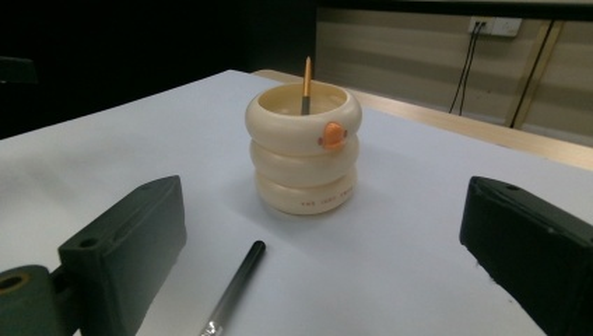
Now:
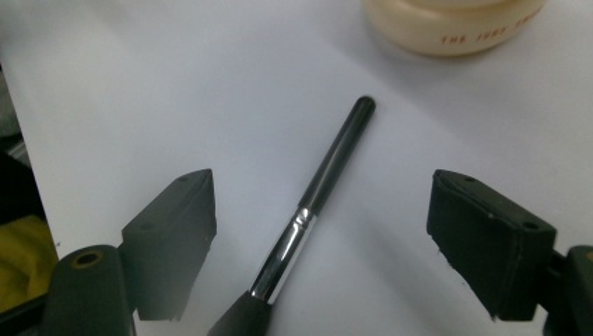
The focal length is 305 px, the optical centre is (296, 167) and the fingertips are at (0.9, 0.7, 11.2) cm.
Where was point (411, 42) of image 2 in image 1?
[286, 207]
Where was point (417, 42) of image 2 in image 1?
[289, 207]
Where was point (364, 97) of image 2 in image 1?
[258, 241]
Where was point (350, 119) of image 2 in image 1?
[247, 255]
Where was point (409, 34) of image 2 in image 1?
[285, 203]
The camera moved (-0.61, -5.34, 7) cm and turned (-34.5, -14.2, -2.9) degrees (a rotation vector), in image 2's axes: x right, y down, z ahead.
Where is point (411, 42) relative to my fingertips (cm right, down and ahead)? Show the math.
In image 1: (286, 207)
Lens distortion: small
With the camera's turn undone = (286, 207) rotated by (34.5, 14.2, 2.9) degrees = (371, 10)
Disparity in x = 371 − 411 = -40 px
Pixels from centre = 371 − 296 = 75 px
Depth = (focal length × move right − pixels from centre × move ahead) / disparity = (305 × (-0.61) − 75 × 7) / (-40) = (-186.05 − 525) / (-40) = -711.05 / (-40) = 17.8 cm
Right of the camera = (x − centre x) × depth / focal length = (411 − 296) × 17.8 / 305 = 6.7 cm
Down from the camera = (y − centre y) × depth / focal length = (42 − 167) × 17.8 / 305 = -7.3 cm
From the fingertips = (right, down, depth) − fingertips = (6.7, -7.3, 17.8) − (0.9, 0.7, 11.2) = (5.8, -8.0, 6.6) cm
Is that point where the fingertips would close? no
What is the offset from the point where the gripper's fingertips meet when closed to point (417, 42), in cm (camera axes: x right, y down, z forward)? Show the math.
In image 1: (289, 207)
Lens distortion: small
With the camera's turn undone = (289, 207) rotated by (34.5, 14.2, 2.9) degrees = (375, 10)
Disparity in x = 375 − 417 = -42 px
Pixels from centre = 375 − 296 = 79 px
Depth = (focal length × move right − pixels from centre × move ahead) / disparity = (305 × (-0.61) − 79 × 7) / (-42) = (-186.05 − 553) / (-42) = -739.05 / (-42) = 17.6 cm
Right of the camera = (x − centre x) × depth / focal length = (417 − 296) × 17.6 / 305 = 7.0 cm
Down from the camera = (y − centre y) × depth / focal length = (42 − 167) × 17.6 / 305 = -7.2 cm
From the fingertips = (right, down, depth) − fingertips = (7.0, -7.2, 17.6) − (0.9, 0.7, 11.2) = (6.1, -7.9, 6.4) cm
Is that point where the fingertips would close? no
